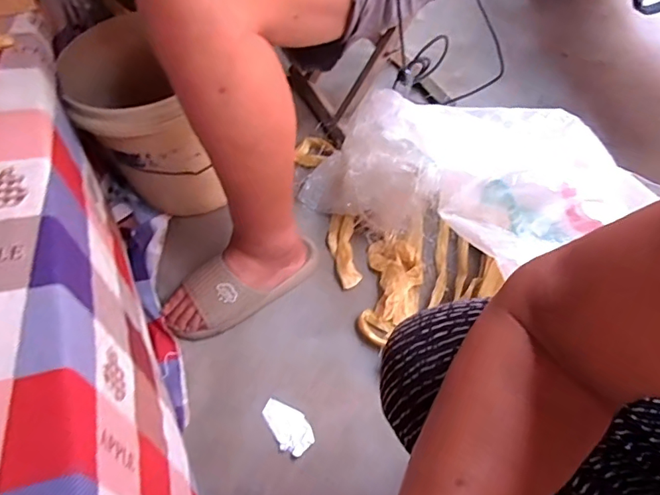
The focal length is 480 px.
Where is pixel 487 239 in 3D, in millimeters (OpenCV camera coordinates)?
(217, -10, 652)

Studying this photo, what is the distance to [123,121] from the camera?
0.709 metres

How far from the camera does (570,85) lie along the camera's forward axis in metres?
1.051

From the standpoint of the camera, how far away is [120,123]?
27.96 inches

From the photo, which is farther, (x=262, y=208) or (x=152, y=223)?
(x=152, y=223)

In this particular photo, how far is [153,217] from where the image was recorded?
0.895 meters

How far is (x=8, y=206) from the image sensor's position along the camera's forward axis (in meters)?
0.467

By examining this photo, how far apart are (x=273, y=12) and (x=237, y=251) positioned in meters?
0.353

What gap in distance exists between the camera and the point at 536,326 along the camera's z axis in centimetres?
23.8

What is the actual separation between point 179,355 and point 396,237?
0.388m

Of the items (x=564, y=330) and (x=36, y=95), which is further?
(x=36, y=95)

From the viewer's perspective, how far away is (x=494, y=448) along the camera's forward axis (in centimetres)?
22.3

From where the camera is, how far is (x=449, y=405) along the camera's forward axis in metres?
0.240

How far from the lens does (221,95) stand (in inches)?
21.12

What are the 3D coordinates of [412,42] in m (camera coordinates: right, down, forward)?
(0.197, -0.484, 1.133)

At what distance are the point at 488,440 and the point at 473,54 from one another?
109.8cm

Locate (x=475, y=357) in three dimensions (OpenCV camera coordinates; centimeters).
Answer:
(7.6, 5.8, 24.8)

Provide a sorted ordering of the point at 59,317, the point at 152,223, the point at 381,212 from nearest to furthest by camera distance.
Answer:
1. the point at 59,317
2. the point at 381,212
3. the point at 152,223

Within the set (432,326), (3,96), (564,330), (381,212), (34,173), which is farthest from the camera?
(381,212)

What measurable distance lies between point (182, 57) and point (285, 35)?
14.0 cm

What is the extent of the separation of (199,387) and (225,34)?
49.5cm

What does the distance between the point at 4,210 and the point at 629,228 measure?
498 millimetres

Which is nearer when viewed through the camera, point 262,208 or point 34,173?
point 34,173
